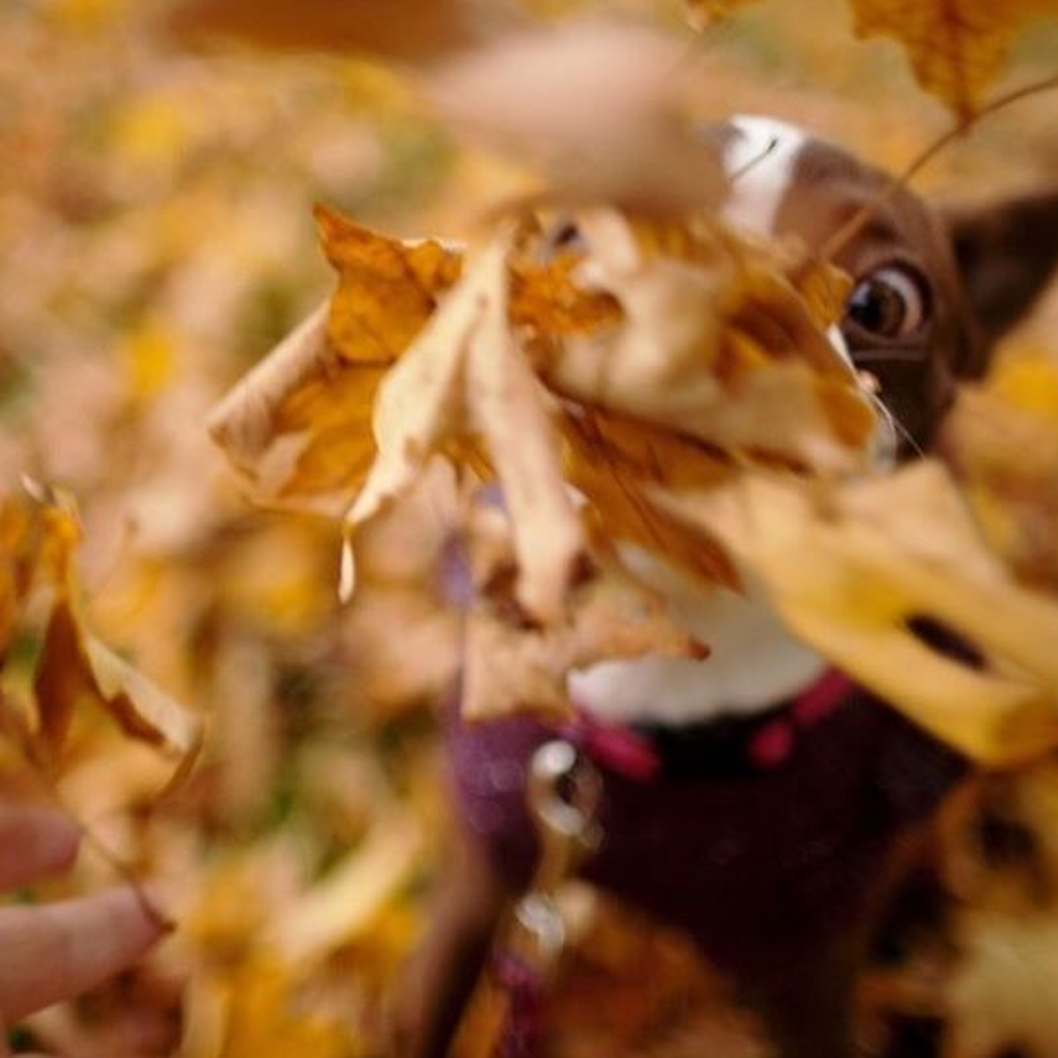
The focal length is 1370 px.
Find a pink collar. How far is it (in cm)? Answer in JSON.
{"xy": [757, 748], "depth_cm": 38.3}
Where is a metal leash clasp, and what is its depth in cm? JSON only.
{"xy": [560, 843], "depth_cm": 39.4}
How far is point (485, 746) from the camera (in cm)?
42.2
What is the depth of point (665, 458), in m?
0.25
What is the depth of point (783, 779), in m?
0.39
